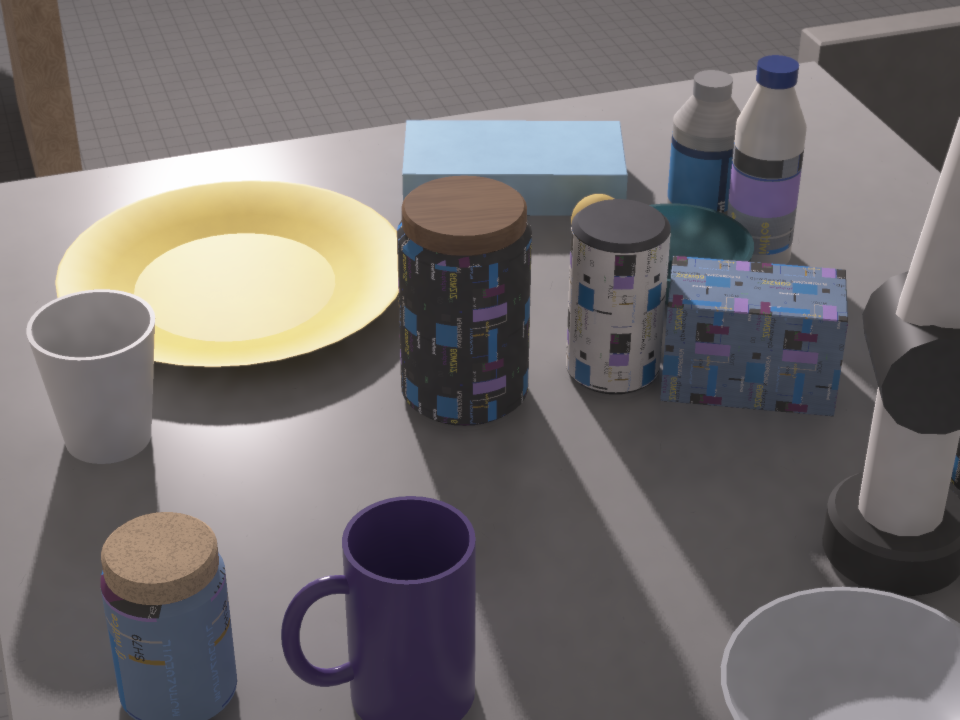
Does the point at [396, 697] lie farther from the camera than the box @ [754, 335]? nope
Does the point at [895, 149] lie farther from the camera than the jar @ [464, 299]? yep
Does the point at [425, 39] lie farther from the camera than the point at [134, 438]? yep
